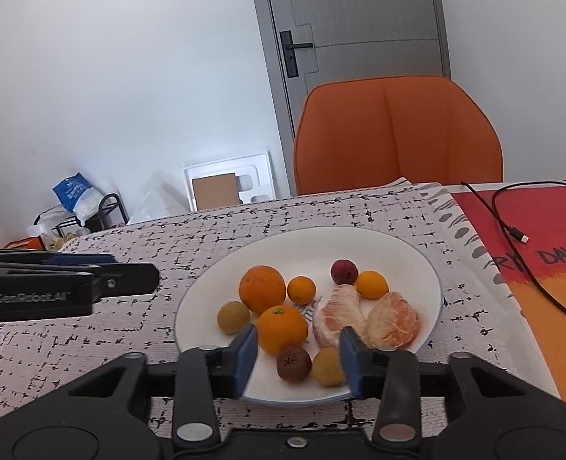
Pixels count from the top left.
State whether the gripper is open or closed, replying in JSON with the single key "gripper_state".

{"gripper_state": "open"}

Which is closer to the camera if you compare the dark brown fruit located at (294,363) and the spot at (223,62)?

The dark brown fruit located at (294,363)

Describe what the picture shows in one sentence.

A black gripper is in front of a white plate of whole and peeled fruit on a table with a black-and-white patterned cover, with an orange chair and a grey door behind it.

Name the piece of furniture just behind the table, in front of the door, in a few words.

An orange chair

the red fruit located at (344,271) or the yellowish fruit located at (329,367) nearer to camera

The yellowish fruit

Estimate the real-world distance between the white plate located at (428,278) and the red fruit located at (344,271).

7.9 centimeters

